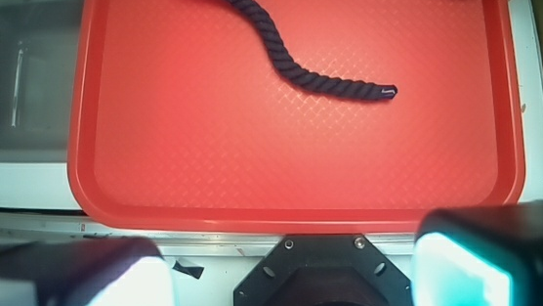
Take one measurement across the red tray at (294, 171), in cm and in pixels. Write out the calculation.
Physical size ≈ 41.4 cm
Opposite edges: (76, 74), (515, 74)
Apparent size = 515 − 76 = 439 px
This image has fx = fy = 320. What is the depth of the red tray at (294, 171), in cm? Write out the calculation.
Distance from the camera = focal length × physical size / apparent size = 320 × 41.4 / 439 = 30.2 cm
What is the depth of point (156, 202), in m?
0.293
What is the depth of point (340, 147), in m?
0.299
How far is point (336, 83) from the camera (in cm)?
29.6
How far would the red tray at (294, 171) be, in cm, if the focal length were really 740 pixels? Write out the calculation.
Distance from the camera = focal length × physical size / apparent size = 740 × 41.4 / 439 = 69.8 cm
